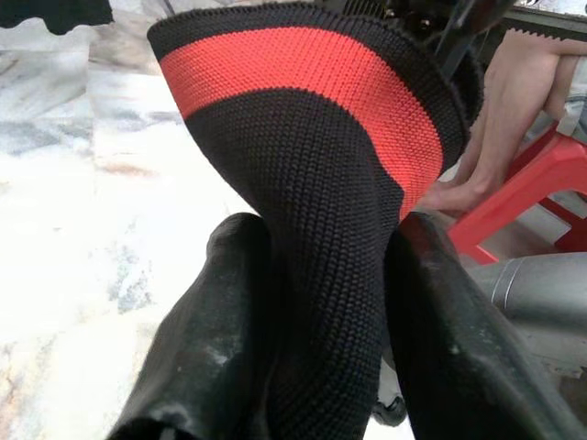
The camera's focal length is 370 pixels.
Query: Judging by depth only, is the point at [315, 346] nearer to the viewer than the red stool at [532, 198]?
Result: Yes.
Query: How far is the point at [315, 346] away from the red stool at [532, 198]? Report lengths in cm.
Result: About 82.5 cm.
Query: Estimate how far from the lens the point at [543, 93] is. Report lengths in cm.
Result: About 68.6 cm.
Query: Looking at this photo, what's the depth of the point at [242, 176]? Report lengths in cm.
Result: About 6.7 cm.
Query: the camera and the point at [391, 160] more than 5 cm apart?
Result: Yes.
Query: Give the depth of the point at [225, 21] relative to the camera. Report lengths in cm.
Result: About 7.0 cm.
